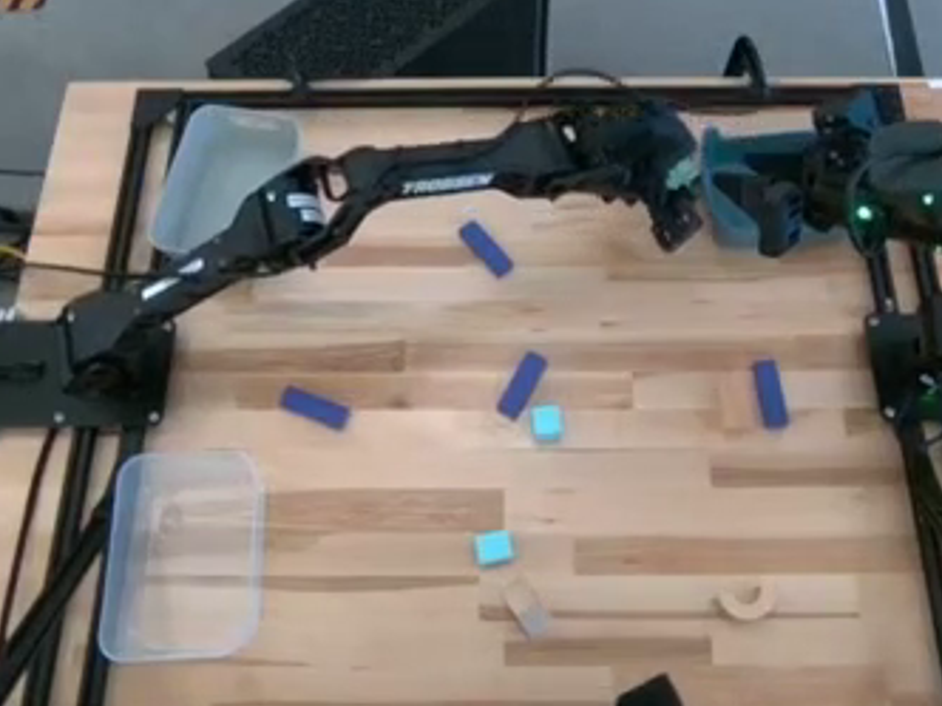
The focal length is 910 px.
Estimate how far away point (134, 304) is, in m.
0.897
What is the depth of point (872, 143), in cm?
72.4
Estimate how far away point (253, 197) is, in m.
0.855
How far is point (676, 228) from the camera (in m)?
0.979
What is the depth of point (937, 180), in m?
0.617
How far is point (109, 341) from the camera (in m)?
0.893
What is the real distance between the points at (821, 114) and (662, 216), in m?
0.298
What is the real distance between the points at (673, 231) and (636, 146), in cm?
12.8
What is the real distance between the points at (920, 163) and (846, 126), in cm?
7.8
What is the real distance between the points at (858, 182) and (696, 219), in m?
0.271
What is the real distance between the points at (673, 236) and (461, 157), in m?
0.269
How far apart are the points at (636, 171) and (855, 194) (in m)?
0.287
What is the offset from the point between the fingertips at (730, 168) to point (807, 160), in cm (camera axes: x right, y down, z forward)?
6.4, -0.7, -1.6
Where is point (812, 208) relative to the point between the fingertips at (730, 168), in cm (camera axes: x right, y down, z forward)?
4.9, 3.7, -7.6
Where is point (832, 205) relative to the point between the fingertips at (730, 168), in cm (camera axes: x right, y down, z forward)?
6.2, 3.5, -8.6
